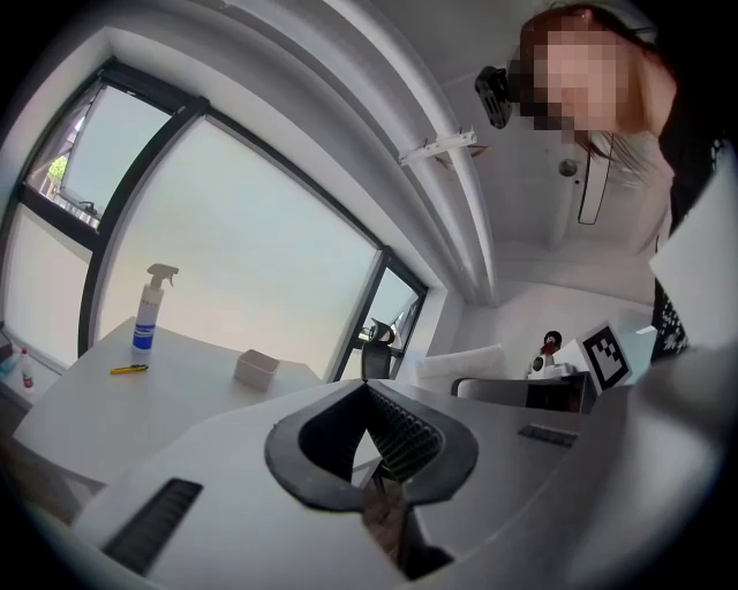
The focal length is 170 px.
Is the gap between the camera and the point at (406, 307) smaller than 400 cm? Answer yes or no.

yes

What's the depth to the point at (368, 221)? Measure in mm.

1222 mm

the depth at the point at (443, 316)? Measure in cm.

196.0 cm

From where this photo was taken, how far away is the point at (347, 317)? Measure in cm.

144.5 cm

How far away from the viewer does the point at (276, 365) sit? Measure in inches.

21.6 in

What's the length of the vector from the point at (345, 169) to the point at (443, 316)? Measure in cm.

179.5 cm

